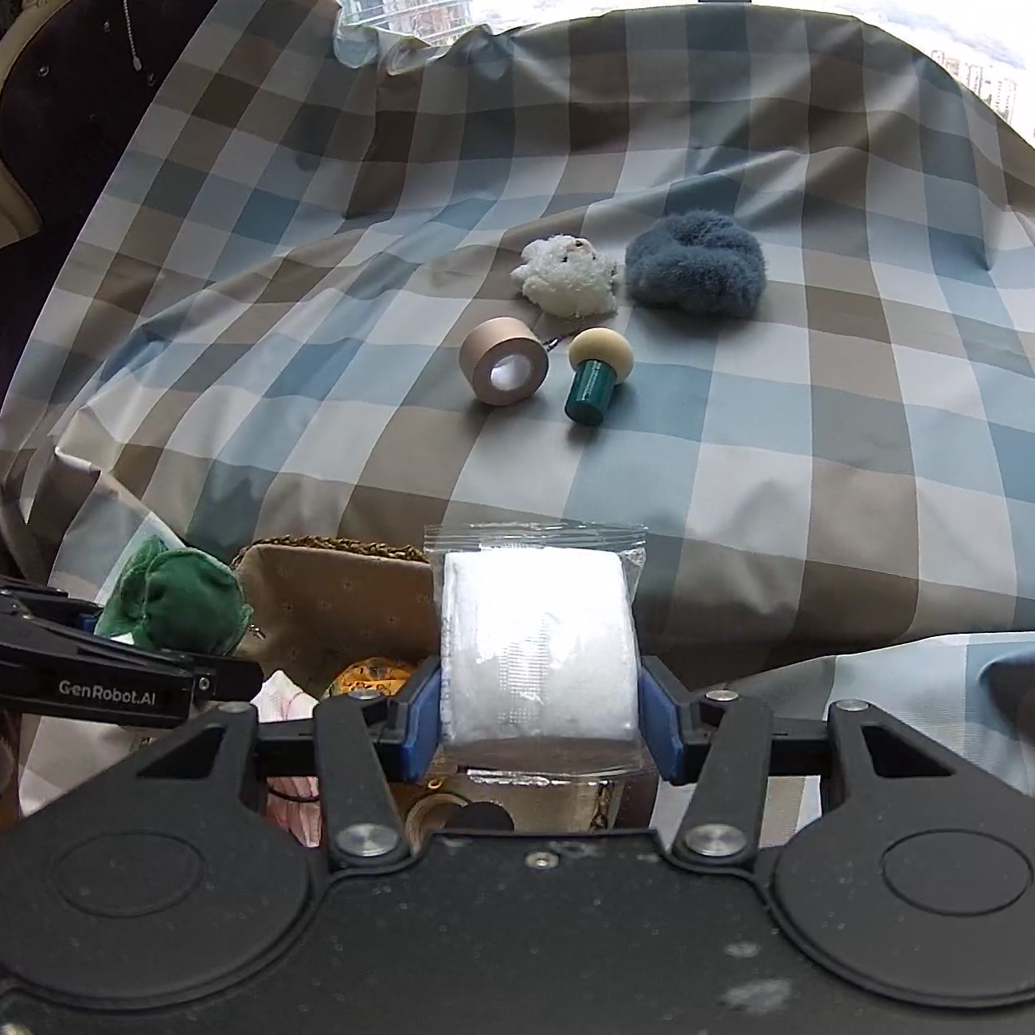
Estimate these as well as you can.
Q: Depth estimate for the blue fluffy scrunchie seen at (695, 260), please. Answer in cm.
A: Roughly 34.4 cm
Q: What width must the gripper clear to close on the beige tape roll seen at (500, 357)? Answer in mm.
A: Roughly 46 mm
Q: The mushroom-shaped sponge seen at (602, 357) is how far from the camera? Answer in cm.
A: Roughly 32.3 cm
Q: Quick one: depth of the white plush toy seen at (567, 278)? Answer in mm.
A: Roughly 366 mm
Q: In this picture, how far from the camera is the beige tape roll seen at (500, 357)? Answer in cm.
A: Roughly 32.0 cm
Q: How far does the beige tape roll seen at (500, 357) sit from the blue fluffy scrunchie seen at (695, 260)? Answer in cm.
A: Roughly 14.5 cm
